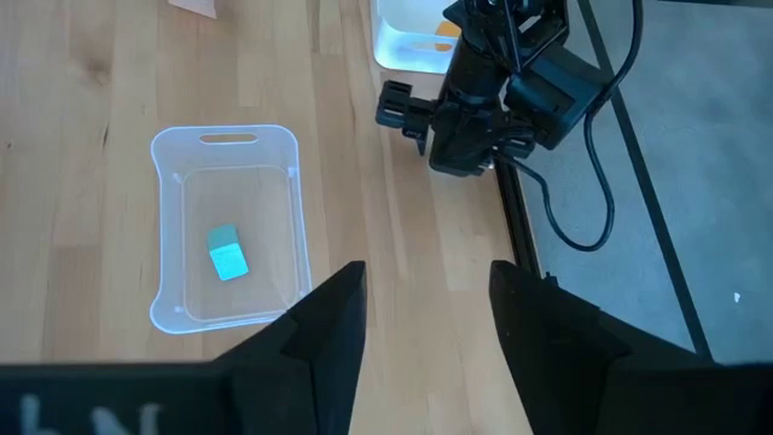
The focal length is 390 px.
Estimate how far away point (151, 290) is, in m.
0.405
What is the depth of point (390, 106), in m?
0.428
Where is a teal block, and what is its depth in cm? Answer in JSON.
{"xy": [230, 261], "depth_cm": 41.5}
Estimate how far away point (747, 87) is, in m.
2.103
